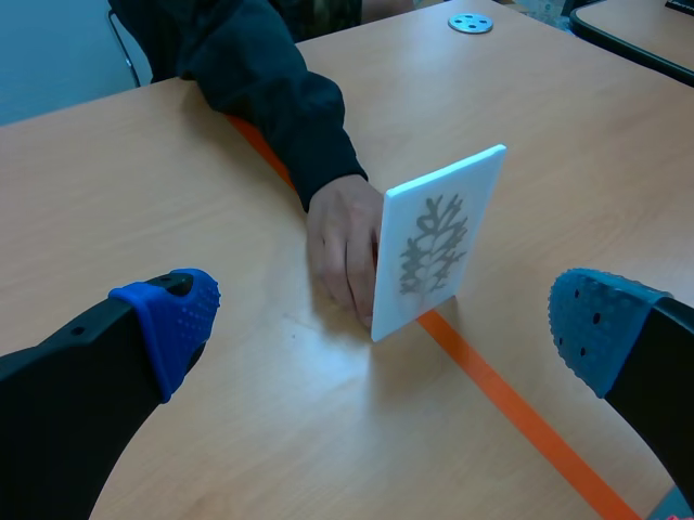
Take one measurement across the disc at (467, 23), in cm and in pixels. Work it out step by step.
True size ≈ 7.8 cm
Edge pixels: (448, 23), (492, 23)
Apparent size = 492 - 448 = 44 px
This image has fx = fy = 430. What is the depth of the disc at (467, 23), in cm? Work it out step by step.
Distance = focal length · true size / apparent size = 430 · 7.8 / 44 = 76.2 cm
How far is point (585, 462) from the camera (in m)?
0.285
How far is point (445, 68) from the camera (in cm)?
62.9
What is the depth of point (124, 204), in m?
0.425
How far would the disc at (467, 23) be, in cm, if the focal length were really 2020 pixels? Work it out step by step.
Distance = focal length · true size / apparent size = 2020 · 7.8 / 44 = 358.1 cm
